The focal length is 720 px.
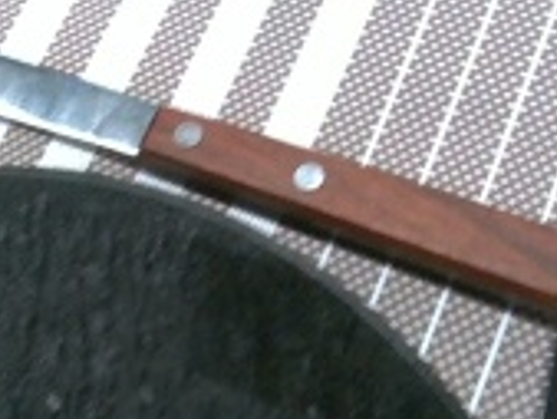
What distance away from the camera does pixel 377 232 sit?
146 millimetres

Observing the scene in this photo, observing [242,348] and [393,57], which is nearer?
[242,348]

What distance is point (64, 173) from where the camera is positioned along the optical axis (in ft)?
0.444

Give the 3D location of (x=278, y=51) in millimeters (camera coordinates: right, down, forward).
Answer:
(-1, -36, 171)

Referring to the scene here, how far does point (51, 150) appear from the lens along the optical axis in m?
0.164

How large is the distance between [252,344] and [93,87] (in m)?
0.076

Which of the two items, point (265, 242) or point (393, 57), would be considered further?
point (393, 57)

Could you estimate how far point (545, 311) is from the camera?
145 millimetres

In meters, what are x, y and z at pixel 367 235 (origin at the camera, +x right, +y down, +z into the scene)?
(0.017, 0.006, 0.149)

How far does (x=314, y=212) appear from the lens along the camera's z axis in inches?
5.89

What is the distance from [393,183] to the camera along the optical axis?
14.9 cm

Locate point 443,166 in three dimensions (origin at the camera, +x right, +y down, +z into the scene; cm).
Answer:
(3.4, -0.9, 16.1)

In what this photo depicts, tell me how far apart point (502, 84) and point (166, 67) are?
2.96 inches

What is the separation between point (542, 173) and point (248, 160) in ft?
0.203

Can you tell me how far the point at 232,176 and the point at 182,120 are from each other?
0.057 feet

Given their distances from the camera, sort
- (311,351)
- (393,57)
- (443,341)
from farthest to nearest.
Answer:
(393,57) → (443,341) → (311,351)

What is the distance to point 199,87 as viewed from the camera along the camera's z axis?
168mm

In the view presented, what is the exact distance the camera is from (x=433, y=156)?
162 mm

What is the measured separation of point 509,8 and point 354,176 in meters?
0.058

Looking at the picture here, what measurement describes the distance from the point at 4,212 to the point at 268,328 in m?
0.056

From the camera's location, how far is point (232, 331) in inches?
5.16

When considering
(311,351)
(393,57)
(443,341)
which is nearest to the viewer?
(311,351)

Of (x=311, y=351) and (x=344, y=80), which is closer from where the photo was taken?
(x=311, y=351)
